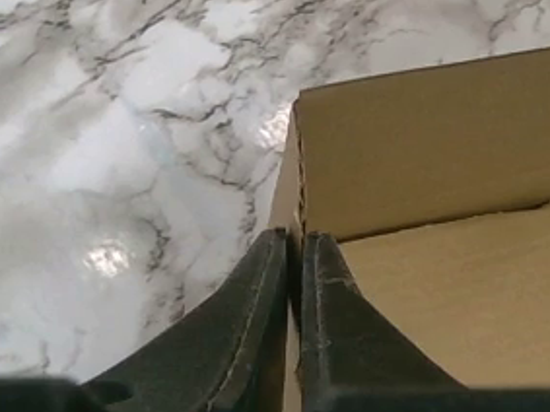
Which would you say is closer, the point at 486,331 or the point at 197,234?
the point at 486,331

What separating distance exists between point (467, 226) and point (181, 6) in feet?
0.503

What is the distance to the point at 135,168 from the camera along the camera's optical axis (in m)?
0.272

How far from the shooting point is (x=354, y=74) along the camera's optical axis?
1.020ft

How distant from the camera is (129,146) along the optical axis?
0.897 feet

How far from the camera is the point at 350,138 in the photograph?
16.0 centimetres

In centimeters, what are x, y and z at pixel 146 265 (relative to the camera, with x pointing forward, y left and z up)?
(26.4, 4.3, -2.0)

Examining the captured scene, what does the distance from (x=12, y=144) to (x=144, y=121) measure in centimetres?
4.5

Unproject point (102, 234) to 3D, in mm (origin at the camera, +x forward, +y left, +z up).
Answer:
(263, 58, -9)

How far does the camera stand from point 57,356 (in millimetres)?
248

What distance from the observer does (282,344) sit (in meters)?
0.130

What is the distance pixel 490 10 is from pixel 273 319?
0.276m

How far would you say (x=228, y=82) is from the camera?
29.2 centimetres

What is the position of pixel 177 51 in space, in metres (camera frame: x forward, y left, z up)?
(0.289, 0.037, 0.059)

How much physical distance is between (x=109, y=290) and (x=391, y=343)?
181 millimetres

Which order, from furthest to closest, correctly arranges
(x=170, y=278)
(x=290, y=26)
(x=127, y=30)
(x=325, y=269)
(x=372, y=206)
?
(x=290, y=26), (x=127, y=30), (x=170, y=278), (x=372, y=206), (x=325, y=269)

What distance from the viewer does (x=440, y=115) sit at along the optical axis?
167 millimetres

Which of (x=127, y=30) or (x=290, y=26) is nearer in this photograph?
(x=127, y=30)

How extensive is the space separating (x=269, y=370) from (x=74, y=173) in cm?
17.4

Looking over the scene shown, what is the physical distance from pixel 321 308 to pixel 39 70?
20.0 centimetres

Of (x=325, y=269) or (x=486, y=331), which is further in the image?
(x=486, y=331)

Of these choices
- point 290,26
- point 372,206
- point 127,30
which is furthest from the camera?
point 290,26

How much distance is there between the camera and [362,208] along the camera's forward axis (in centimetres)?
17.9
